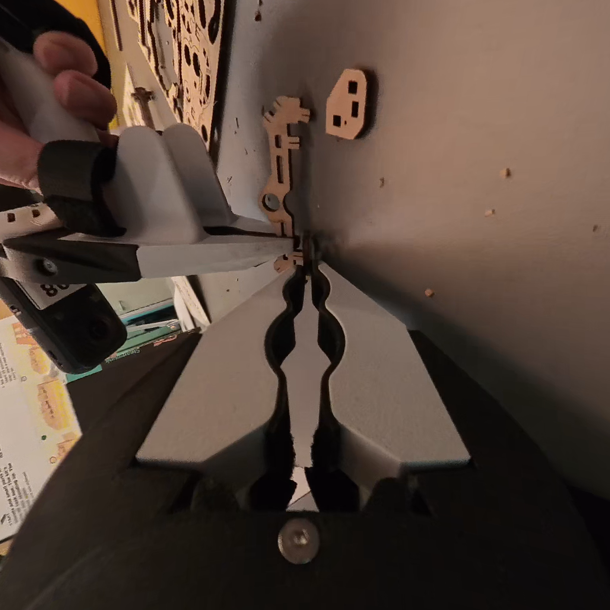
1. Find the distance between pixel (133, 202) and the camera. Answer in a sentence.
Seen from the camera, pixel (133, 202) lies at a depth of 144mm.
2. Is pixel (372, 322) or is pixel (431, 445) the farther one from the camera? Answer in a sentence.
In this photo, of pixel (372, 322) and pixel (431, 445), the more distant one is pixel (372, 322).
3. Under 140mm from the camera, pixel (531, 411)? True or false?
True
4. How far does pixel (410, 157) lie from the point of view of this shot? Answer in a sentence.
The depth of pixel (410, 157) is 94mm.
